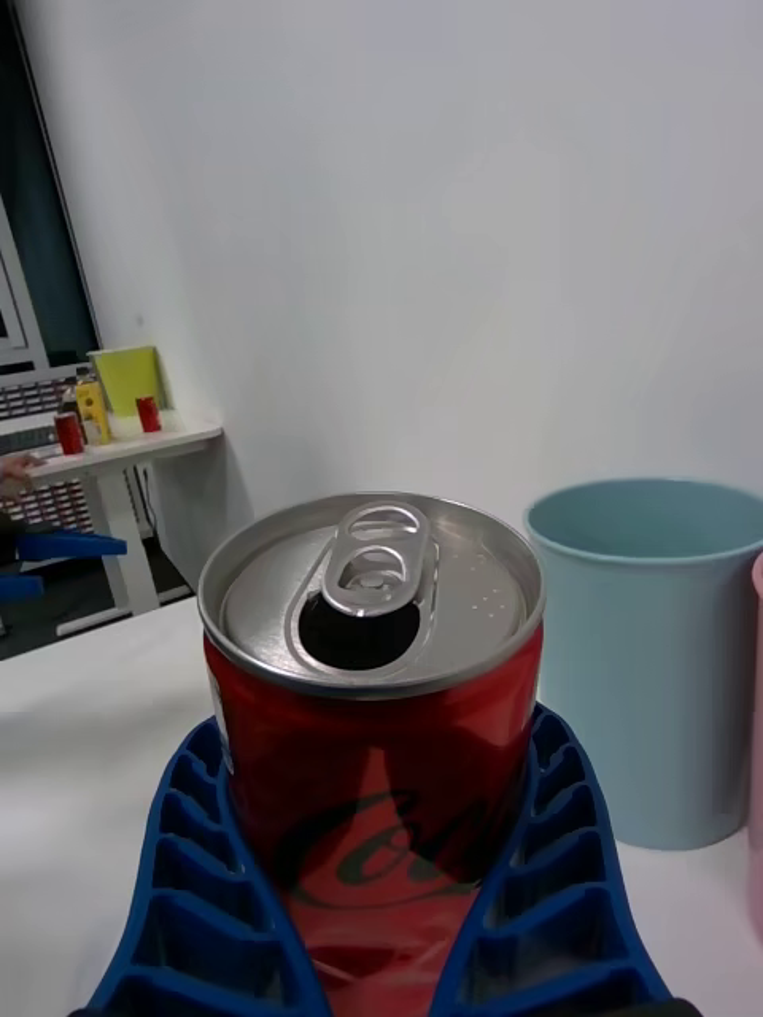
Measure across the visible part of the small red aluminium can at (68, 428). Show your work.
Actual size ≈ 10.5 cm
Edges: (65, 411), (73, 453)
Apparent size = sqrt((73 - 65)^2 + (453 - 411)^2) = 43 px
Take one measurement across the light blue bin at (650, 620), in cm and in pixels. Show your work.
Actual size ≈ 26.5 cm
Edges: (644, 480), (644, 846)
Apparent size = 846 - 480 = 366 px
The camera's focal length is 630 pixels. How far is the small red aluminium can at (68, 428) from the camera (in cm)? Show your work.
Distance = focal length * actual size / apparent size = 630 * 10.5 / 43 = 153.8 cm
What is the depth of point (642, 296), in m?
0.492
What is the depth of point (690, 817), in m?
0.413
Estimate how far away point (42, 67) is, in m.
2.568
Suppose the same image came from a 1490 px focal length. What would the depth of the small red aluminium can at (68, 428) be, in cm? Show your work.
Distance = focal length * actual size / apparent size = 1490 * 10.5 / 43 = 363.8 cm
